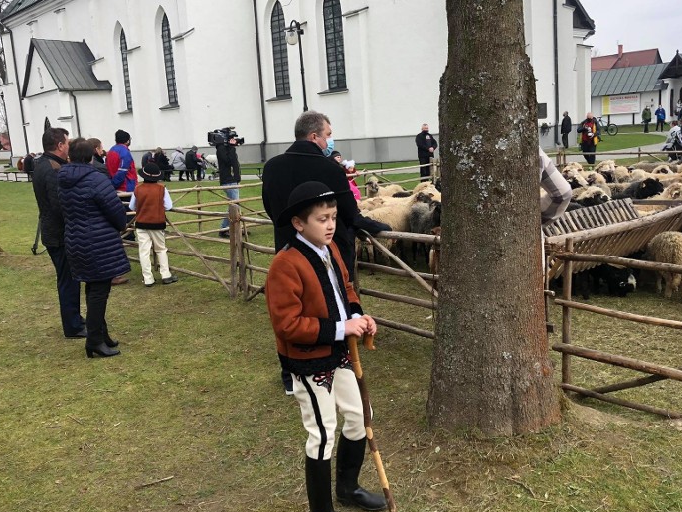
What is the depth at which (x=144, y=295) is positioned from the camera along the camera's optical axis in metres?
8.63

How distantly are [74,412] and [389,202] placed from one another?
22.7 ft

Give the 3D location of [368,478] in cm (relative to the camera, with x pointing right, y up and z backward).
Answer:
(15, -125, -372)

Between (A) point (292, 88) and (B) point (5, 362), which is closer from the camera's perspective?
(B) point (5, 362)

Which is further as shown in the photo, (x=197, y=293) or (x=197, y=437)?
(x=197, y=293)

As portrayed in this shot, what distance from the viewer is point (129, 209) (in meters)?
10.6

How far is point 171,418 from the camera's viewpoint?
191 inches

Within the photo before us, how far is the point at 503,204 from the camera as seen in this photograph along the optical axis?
11.7 feet

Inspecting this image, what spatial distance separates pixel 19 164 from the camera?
36.1 meters

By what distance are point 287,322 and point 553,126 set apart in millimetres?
29329

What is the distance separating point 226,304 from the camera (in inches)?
312

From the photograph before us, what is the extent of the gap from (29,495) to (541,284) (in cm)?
319

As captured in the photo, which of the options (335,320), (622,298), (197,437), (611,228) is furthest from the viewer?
(622,298)

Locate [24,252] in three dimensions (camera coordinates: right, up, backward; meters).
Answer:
(-5.74, 0.07, -12.21)

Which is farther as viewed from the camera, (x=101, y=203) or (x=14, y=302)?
(x=14, y=302)

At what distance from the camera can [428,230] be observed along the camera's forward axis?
9.57 meters

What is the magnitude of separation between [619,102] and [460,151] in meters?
56.8

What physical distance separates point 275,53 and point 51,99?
14691 mm

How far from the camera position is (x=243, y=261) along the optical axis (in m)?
7.96

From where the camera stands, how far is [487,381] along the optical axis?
3692mm

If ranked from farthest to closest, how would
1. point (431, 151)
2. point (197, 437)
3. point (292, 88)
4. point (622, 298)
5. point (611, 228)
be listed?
1. point (292, 88)
2. point (431, 151)
3. point (622, 298)
4. point (611, 228)
5. point (197, 437)

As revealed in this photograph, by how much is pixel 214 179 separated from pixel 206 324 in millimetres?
19307

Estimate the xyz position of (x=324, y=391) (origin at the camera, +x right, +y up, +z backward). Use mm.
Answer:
(-75, -624, -3057)
